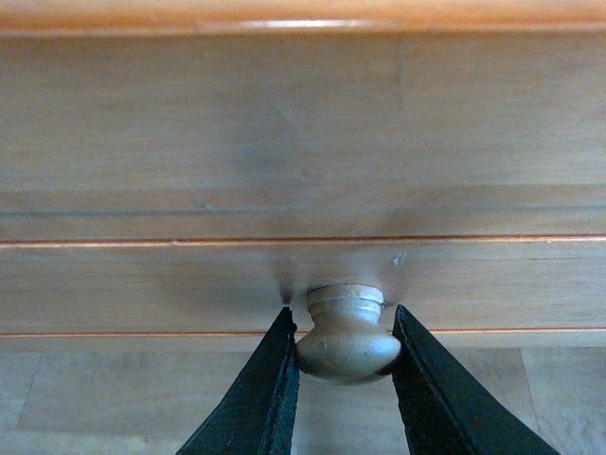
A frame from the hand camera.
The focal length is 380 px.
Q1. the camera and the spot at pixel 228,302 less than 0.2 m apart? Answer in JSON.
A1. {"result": true}

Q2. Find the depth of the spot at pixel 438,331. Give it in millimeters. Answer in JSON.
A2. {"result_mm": 126}

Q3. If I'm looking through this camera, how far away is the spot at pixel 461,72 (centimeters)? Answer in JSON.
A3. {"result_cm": 4.0}

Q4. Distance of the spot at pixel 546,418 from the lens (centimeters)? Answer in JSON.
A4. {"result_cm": 39.8}

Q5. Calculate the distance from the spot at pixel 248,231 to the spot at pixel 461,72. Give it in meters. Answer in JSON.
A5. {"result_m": 0.040}

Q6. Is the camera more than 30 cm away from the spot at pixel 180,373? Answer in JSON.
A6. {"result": true}

